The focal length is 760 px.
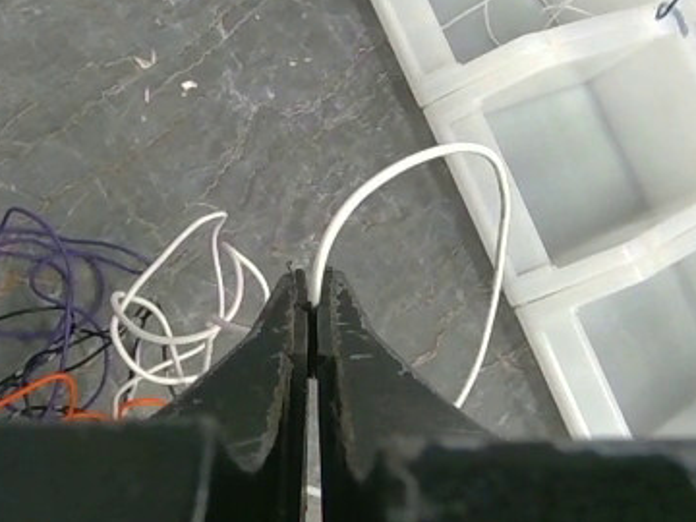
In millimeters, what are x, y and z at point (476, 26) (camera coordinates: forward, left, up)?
(489, -84, 155)

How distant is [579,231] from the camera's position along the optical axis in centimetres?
48.9

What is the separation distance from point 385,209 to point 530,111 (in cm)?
14.0

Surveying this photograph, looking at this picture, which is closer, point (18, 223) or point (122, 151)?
point (18, 223)

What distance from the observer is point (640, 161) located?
51.7 cm

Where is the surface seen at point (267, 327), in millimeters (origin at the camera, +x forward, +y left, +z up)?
(115, 12, -10)

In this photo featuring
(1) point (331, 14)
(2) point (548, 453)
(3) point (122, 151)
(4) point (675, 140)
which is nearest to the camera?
(2) point (548, 453)

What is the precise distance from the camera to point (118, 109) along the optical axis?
36.3 cm

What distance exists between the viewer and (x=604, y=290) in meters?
0.396

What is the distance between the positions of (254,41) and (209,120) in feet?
0.189

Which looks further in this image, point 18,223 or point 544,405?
point 544,405

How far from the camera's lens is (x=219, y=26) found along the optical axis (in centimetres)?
40.1

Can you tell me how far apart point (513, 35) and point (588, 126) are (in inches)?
3.21

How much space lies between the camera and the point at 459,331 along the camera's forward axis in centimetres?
42.8

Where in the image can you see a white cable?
(459,149)

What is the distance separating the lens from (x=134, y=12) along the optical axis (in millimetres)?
379

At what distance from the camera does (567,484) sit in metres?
0.033

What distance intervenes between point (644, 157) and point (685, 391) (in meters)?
0.155
